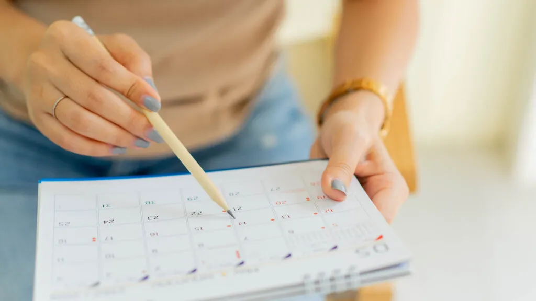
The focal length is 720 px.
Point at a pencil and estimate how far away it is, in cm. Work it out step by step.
Pixel: (173, 141)
Endpoints: (75, 17), (234, 218)
Size in pixels = √((234 - 75)² + (218 - 17)²) = 256 px
Actual size ≈ 17.7 cm
Depth = focal length × actual size / size in pixels = 720 × 17.7 / 256 = 49.8 cm
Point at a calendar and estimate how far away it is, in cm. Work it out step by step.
Pixel: (203, 235)
Endpoints: (37, 243), (391, 230)
Size in pixels = √((391 - 37)² + (243 - 230)²) = 354 px
Actual size ≈ 23.2 cm
Depth = focal length × actual size / size in pixels = 720 × 23.2 / 354 = 47.2 cm
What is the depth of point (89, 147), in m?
0.52
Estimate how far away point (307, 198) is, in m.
0.51
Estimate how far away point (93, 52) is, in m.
0.49
